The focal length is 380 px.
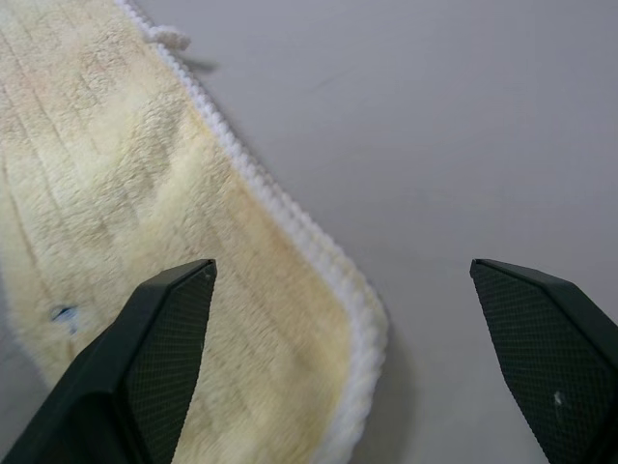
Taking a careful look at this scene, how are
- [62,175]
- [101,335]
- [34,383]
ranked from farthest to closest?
[62,175] > [34,383] > [101,335]

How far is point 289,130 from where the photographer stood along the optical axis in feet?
0.676

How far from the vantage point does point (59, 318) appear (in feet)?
0.479

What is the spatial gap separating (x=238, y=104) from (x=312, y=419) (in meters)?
0.164

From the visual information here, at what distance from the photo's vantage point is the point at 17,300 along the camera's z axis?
0.488 ft

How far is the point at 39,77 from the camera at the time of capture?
0.691 feet

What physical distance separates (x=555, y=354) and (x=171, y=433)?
0.072m

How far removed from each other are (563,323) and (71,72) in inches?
10.08

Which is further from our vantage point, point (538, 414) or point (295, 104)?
point (295, 104)

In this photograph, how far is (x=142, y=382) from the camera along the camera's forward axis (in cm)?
6.1

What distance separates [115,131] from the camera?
0.632 feet

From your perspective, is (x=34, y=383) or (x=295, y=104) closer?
(x=34, y=383)

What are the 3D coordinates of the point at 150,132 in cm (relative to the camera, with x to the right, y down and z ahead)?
(-7.8, -5.0, 19.2)

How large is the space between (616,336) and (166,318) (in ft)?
0.253

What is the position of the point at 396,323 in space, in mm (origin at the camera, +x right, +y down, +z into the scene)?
(37, 36, 151)

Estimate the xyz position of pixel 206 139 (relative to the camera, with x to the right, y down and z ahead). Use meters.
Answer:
(-0.050, -0.047, 0.195)

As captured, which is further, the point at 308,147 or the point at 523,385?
the point at 308,147

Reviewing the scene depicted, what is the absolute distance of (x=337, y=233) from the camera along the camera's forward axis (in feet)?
0.566

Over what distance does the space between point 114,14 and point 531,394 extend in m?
0.298

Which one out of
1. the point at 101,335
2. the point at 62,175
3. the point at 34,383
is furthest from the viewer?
the point at 62,175

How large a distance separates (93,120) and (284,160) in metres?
0.103

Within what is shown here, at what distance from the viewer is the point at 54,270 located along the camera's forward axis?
0.512 feet

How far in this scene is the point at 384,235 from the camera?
0.175 meters
